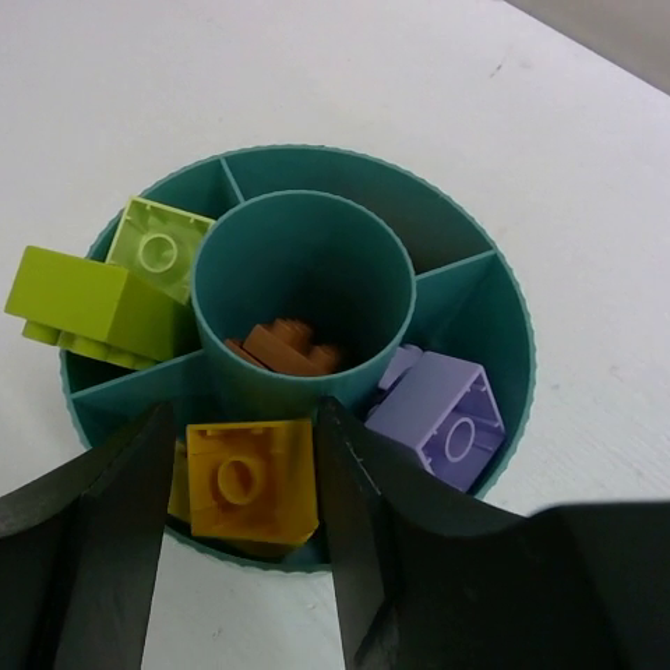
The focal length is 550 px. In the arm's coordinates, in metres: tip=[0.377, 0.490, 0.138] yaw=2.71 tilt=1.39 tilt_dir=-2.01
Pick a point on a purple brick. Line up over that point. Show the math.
Purple brick: at (440, 411)
Going straight down, the gripper lands at: (245, 410)
Gap right in the image ≈ 0.051 m
Gap up in the image ≈ -0.003 m
Image right, in the arm's axes = (cos(yaw), sin(yaw)) = (cos(2.71), sin(2.71)) = (-0.908, 0.418)
Image up, in the arm's axes = (-sin(yaw), cos(yaw)) = (-0.418, -0.908)
Move = gap right × image right + gap up × image up = 0.051 × (-0.908, 0.418) + (-0.003) × (-0.418, -0.908) = (-0.045, 0.024) m
Target = tip + move = (0.377, 0.490) + (-0.045, 0.024) = (0.332, 0.514) m
Distance to move = √((-0.045)² + 0.024²) = 0.051 m
Lined up to begin with (within 0.02 m)? 0.051 ≥ 0.02, so no
